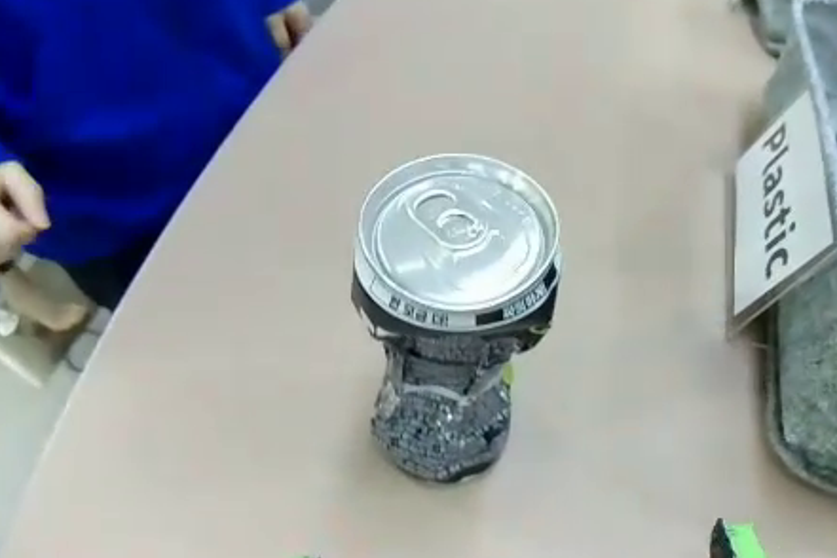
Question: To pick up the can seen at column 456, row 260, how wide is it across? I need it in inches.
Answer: 2.0

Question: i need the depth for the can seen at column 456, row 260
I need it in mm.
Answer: 174

